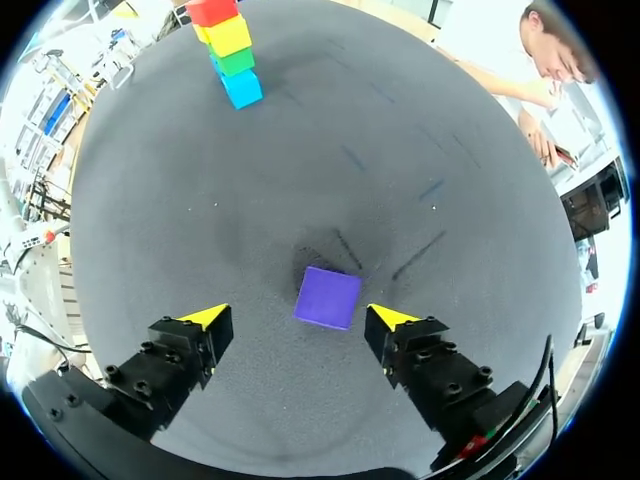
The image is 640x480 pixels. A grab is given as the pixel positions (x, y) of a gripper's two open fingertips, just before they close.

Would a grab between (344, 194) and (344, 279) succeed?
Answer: No

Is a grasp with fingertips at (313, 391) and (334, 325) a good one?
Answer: No

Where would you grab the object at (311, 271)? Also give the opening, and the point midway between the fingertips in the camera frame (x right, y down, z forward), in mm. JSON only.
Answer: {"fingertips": [[286, 284], [366, 304]], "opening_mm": 53, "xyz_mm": [13, 39, 128]}

